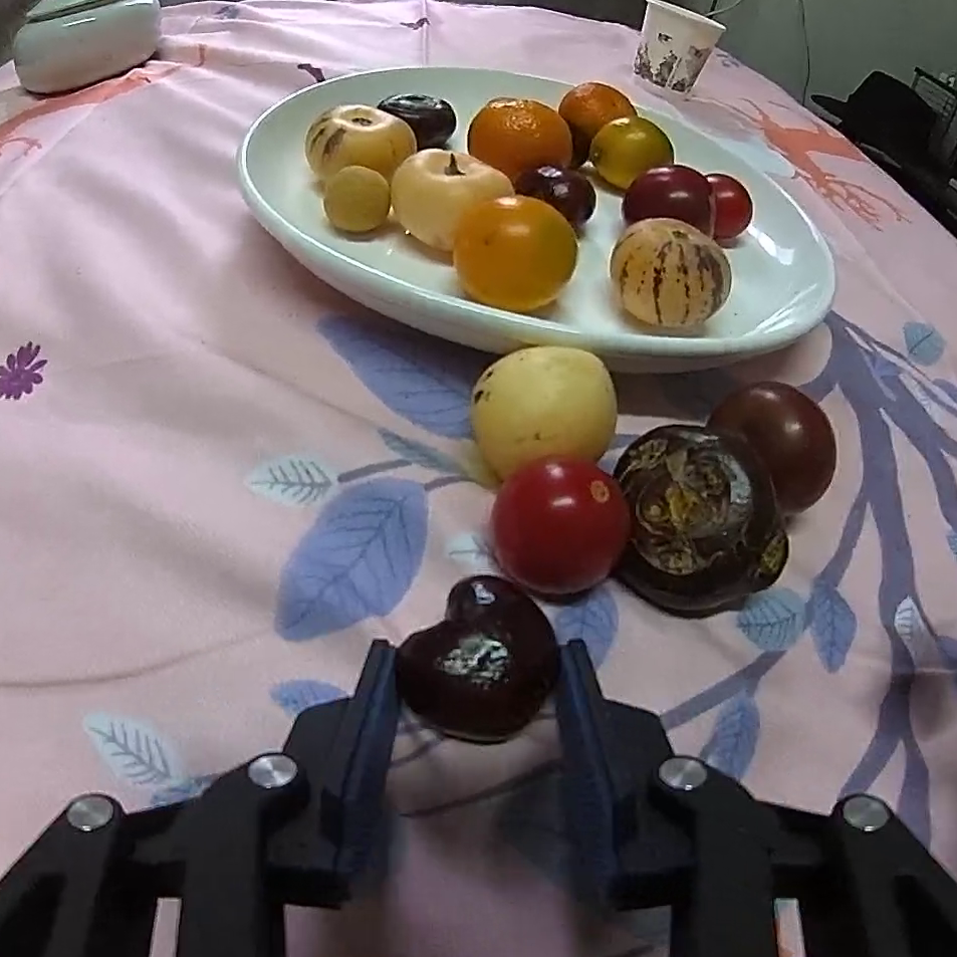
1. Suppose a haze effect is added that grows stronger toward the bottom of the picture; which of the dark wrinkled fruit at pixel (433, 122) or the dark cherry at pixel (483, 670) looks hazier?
the dark cherry
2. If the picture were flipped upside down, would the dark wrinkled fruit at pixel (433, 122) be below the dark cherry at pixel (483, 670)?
yes
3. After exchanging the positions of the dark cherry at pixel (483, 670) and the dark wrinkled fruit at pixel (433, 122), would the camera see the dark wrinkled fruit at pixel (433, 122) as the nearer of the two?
yes
